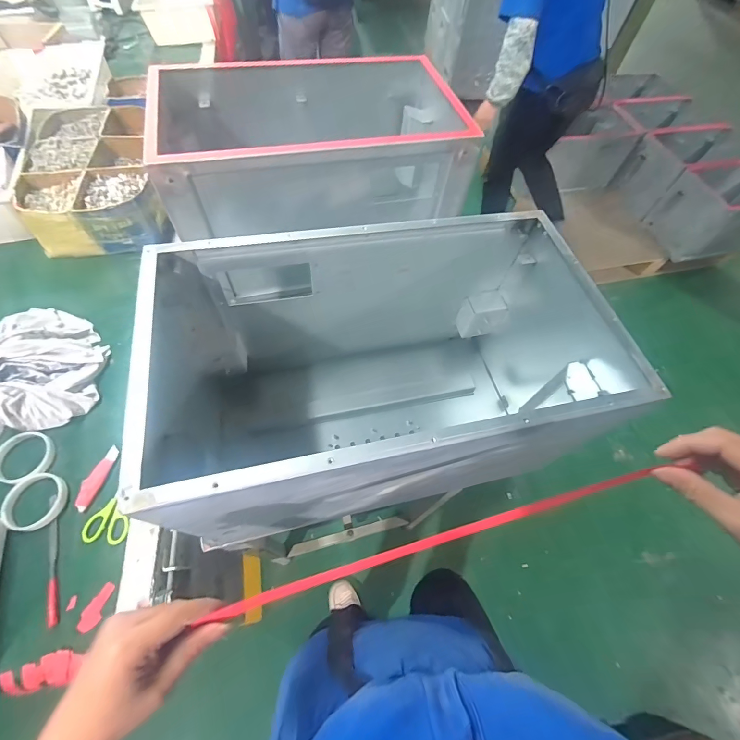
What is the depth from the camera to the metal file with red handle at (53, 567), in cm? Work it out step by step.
Edges: (53, 520), (52, 628)
Real size parallel to the image plane: about 15.6 cm
Size in the image = sqrt((53 - 52)^2 + (628 - 520)^2) = 108 px
Focal length: about 360 px
Distance = focal length * real size / size in the image = 360 * 15.6 / 108 = 52.0 cm
